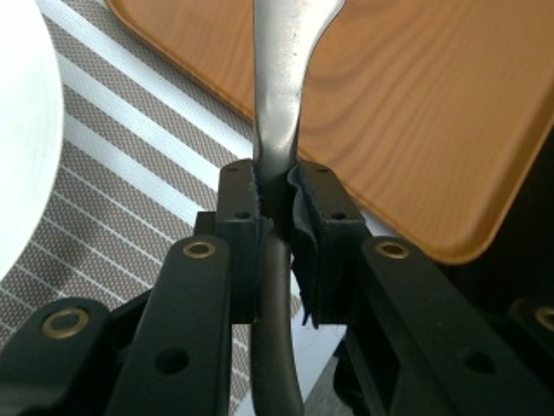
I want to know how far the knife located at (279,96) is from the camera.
9.6 centimetres.
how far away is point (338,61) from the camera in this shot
22.6 centimetres.
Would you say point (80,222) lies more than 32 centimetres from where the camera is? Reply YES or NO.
NO.
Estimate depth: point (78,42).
18.6 centimetres.
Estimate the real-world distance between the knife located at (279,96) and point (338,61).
14.7 centimetres.
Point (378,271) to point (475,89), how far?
23.3 centimetres.
